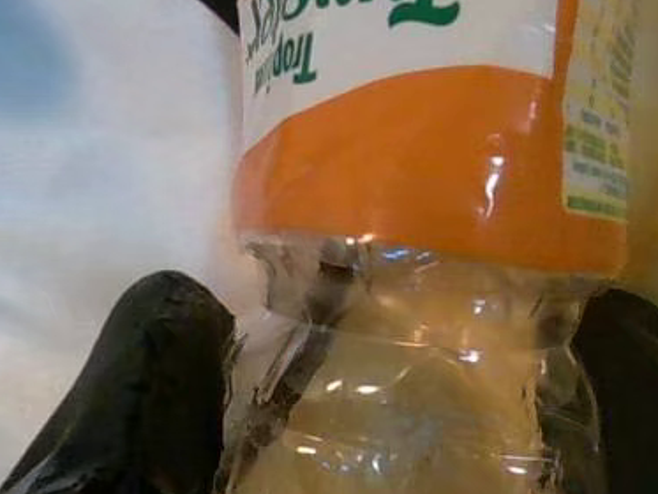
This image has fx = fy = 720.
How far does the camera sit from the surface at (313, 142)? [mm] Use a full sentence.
The surface at (313, 142) sits 74 millimetres from the camera.
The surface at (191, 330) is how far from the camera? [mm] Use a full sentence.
The estimated depth of the surface at (191, 330) from the camera is 85 millimetres.
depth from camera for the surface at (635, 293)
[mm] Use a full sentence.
The surface at (635, 293) is at a depth of 93 millimetres.
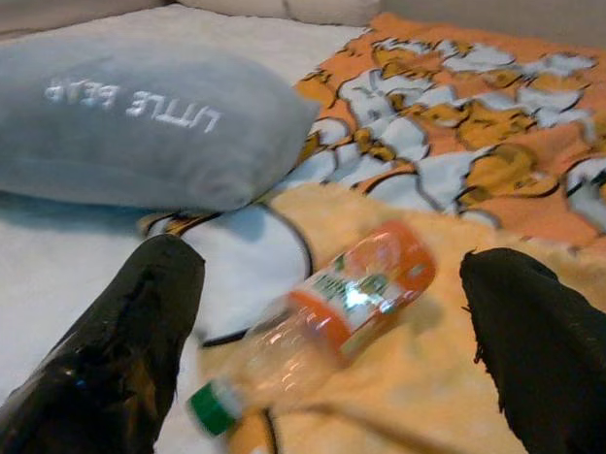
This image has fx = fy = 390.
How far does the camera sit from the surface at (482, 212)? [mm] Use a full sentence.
The surface at (482, 212) sits 393 millimetres from the camera.
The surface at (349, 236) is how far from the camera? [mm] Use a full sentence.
The estimated depth of the surface at (349, 236) from the camera is 300 millimetres.
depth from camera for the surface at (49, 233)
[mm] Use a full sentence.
The surface at (49, 233) is at a depth of 391 millimetres.
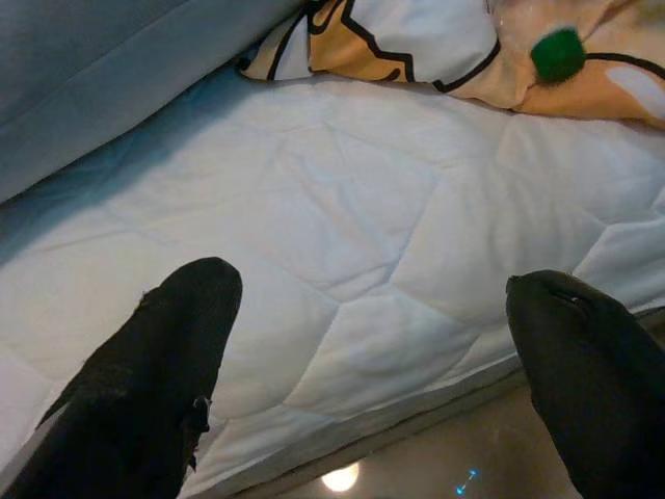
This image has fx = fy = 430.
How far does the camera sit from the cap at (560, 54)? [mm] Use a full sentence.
The cap at (560, 54) sits 263 millimetres from the camera.
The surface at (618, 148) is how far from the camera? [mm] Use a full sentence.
The estimated depth of the surface at (618, 148) from the camera is 273 millimetres.
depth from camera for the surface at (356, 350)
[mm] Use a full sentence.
The surface at (356, 350) is at a depth of 280 millimetres.
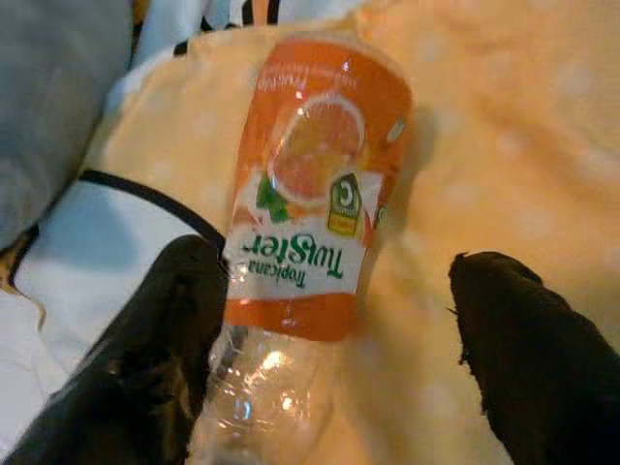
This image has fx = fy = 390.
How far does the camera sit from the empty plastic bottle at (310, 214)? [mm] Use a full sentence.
The empty plastic bottle at (310, 214) sits 132 millimetres from the camera.
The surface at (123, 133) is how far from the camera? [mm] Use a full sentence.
The estimated depth of the surface at (123, 133) from the camera is 195 millimetres.
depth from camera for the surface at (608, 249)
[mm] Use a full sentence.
The surface at (608, 249) is at a depth of 129 millimetres.
